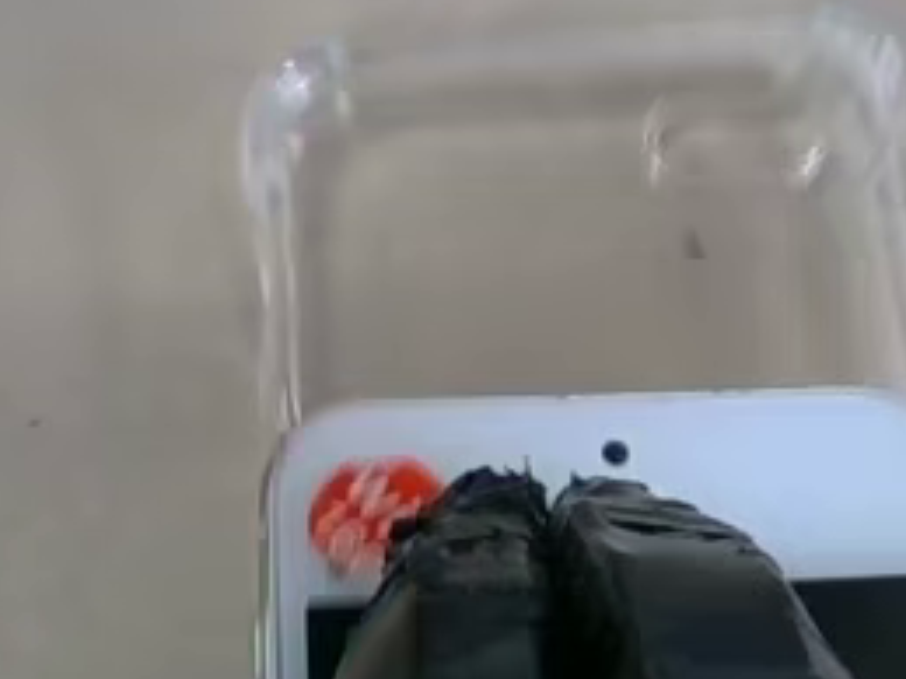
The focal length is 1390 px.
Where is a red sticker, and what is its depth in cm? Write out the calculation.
Location: (369, 509)
Edges: (322, 559), (405, 456)
Span in pixels = √((405 - 322)² + (559 - 456)²) = 132 px
Actual span ≈ 1.0 cm
Distance = focal length · actual span / span in pixels = 1390 · 1.0 / 132 = 10.5 cm
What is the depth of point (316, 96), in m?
0.13
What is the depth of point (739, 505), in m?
0.11
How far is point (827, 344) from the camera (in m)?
0.12
